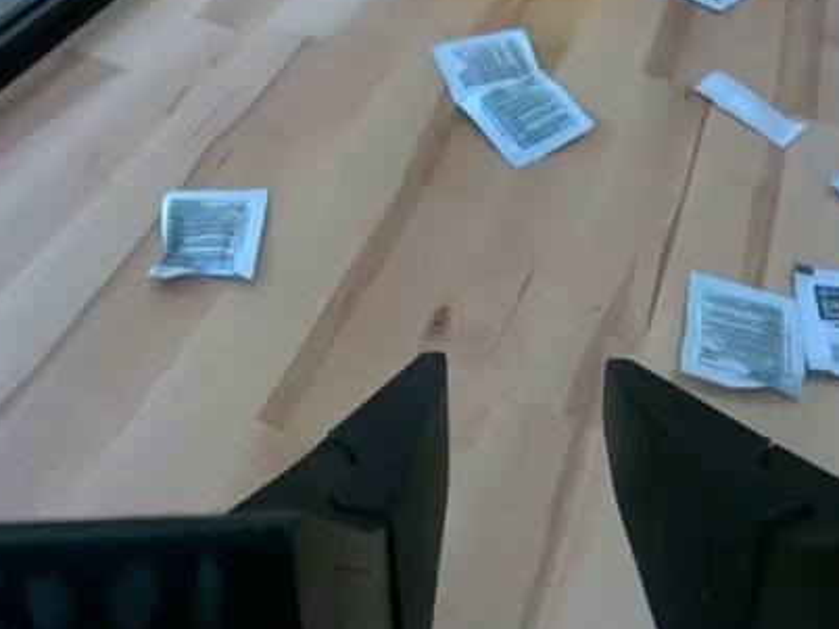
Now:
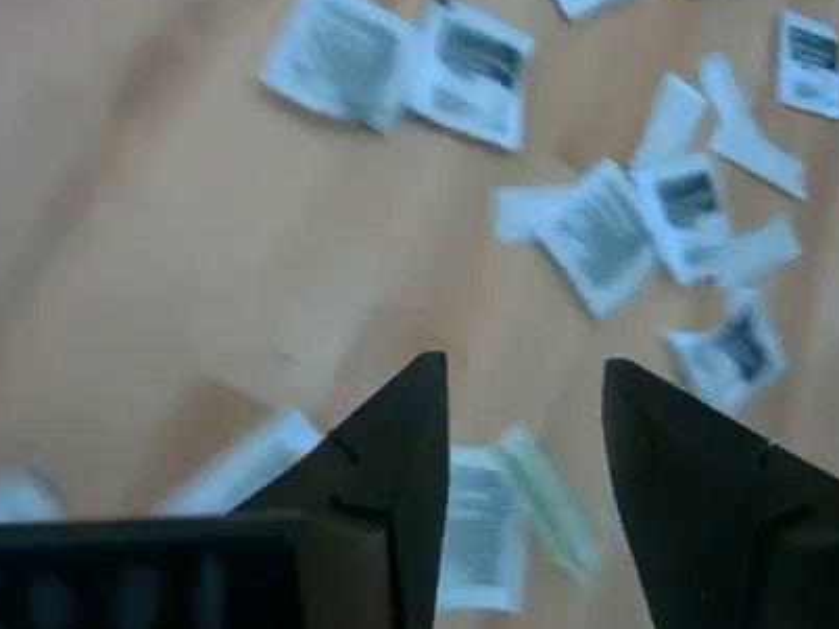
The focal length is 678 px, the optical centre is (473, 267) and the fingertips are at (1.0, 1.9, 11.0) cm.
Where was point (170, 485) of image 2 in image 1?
out of view
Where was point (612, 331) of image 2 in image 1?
out of view
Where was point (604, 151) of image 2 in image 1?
out of view
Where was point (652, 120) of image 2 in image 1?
out of view
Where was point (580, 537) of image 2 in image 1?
out of view
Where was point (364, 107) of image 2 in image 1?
[773, 376]
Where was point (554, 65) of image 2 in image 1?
out of view
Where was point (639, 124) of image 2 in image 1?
out of view
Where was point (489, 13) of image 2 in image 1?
out of view
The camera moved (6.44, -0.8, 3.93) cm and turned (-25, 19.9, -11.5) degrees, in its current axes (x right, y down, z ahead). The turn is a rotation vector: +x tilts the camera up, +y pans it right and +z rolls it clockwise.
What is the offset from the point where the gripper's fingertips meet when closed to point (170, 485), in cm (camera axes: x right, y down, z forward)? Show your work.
Same point in image 1: out of view, so can't triangulate
Depth by eye: about 21.2 cm
Right of the camera: about -9.6 cm
Down from the camera: about 6.9 cm
From the fingertips = (right, down, depth) - fingertips = (-9.6, 6.9, 21.2) - (1.0, 1.9, 11.0) = (-10.6, 5.0, 10.2) cm
Is that point where the fingertips would close? no
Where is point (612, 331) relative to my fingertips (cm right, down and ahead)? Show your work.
Same point in image 1: out of view, so can't triangulate
Depth by eye: about 28.9 cm
Right of the camera = (x - centre x) * depth / focal length = (612 - 473) * 28.9 / 678 = 5.9 cm
Down from the camera = (y - centre y) * depth / focal length = (331 - 267) * 28.9 / 678 = 2.7 cm
From the fingertips = (right, down, depth) - fingertips = (5.9, 2.7, 28.9) - (1.0, 1.9, 11.0) = (4.9, 0.8, 17.9) cm
Is that point where the fingertips would close? no
